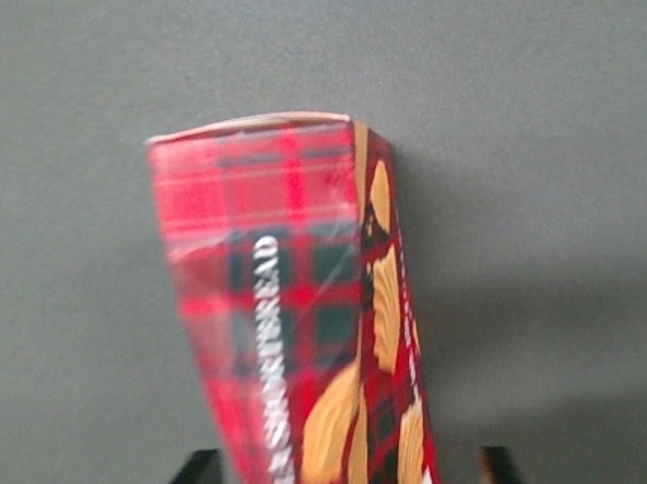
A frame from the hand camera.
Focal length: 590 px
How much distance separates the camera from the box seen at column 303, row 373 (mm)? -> Roughly 105 millimeters.
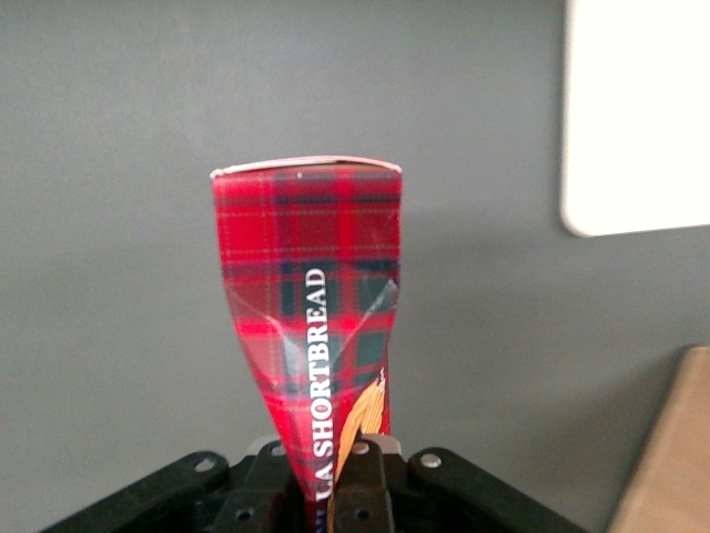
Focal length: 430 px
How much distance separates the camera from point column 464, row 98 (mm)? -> Roughly 420 millimeters.
